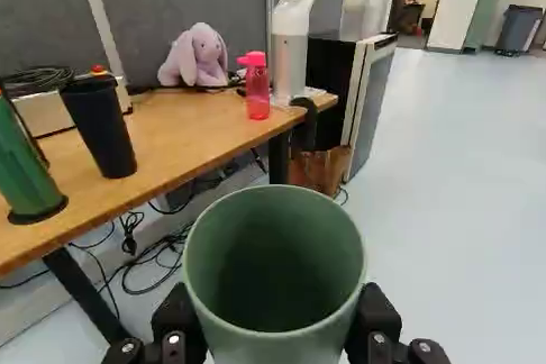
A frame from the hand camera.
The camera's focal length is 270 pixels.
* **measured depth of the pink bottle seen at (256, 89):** 75.0 centimeters
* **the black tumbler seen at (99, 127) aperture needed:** 8.2 centimeters
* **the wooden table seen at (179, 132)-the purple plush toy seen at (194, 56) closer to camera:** the wooden table
